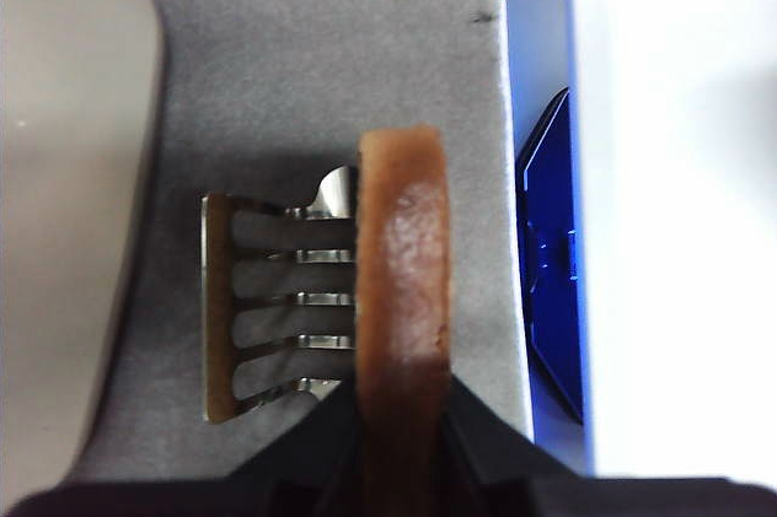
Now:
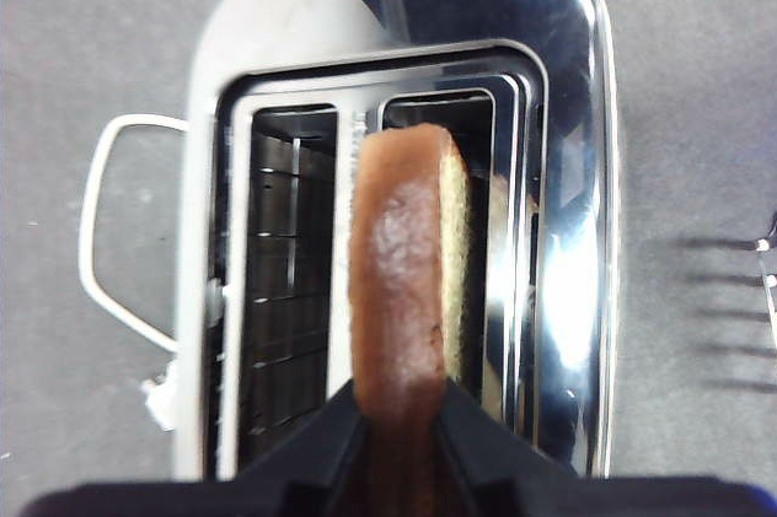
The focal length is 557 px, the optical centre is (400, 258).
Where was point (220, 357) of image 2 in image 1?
out of view
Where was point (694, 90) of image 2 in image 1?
[269, 20]
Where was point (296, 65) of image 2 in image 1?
out of view
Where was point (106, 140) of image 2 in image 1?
out of view
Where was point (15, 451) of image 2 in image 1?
out of view
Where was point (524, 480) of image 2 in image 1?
on the gripper
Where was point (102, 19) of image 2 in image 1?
out of view
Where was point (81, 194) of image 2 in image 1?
out of view
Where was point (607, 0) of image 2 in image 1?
out of view
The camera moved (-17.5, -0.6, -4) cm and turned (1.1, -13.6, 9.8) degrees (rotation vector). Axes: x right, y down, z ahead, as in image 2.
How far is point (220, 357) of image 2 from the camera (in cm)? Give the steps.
Same point in image 1: out of view, so can't triangulate
Estimated depth ≈ 20.9 cm
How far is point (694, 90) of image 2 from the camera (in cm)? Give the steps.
Same point in image 1: (269, 20)
Lens distortion: small
Corrected for the turn = (269, 20) rotated by (-1.1, 13.6, -9.8) degrees = (368, 54)
Parallax in x = 368 − 694 = -326 px
Pixels from centre = 368 − 400 = -32 px
Depth = (focal length × move right − pixels from centre × move ahead) / parallax = (557 × (-17.5) − (-32) × (-4)) / (-326) = (-9747.5 − 128) / (-326) = -9875.5 / (-326) = 30.3 cm
